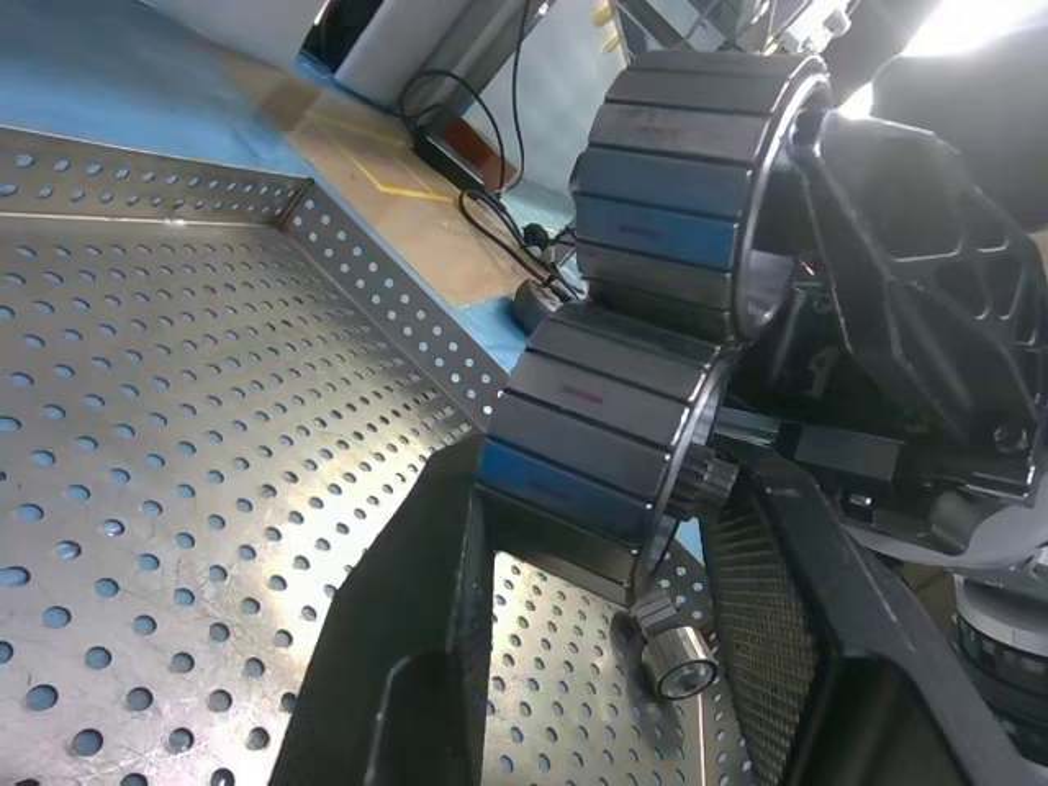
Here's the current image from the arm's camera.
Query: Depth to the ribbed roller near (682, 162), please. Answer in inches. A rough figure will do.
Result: Roughly 3 in.
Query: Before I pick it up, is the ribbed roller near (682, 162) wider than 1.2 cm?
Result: Yes.
